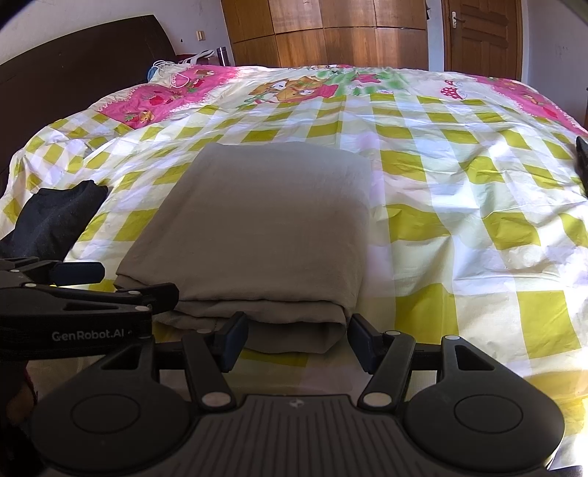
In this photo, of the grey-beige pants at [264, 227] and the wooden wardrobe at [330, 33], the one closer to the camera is the grey-beige pants.
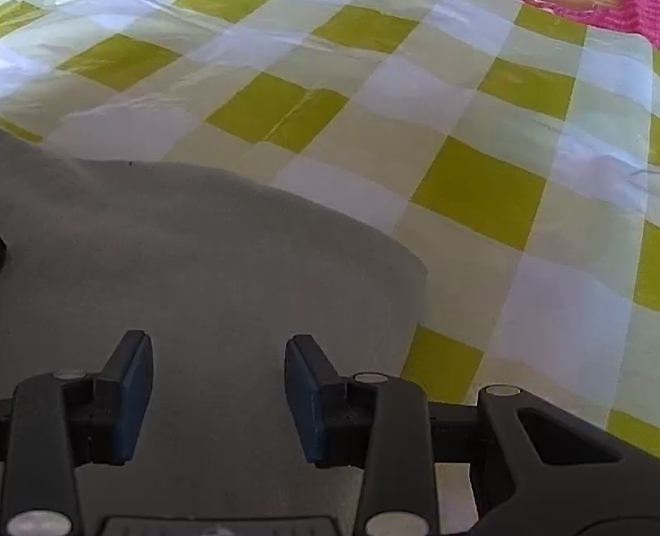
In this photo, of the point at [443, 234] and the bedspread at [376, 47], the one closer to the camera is the point at [443, 234].
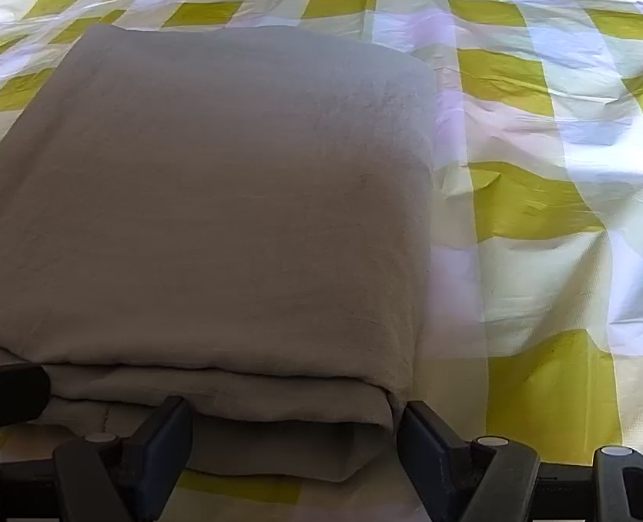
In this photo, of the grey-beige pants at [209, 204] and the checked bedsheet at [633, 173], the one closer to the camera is the grey-beige pants.
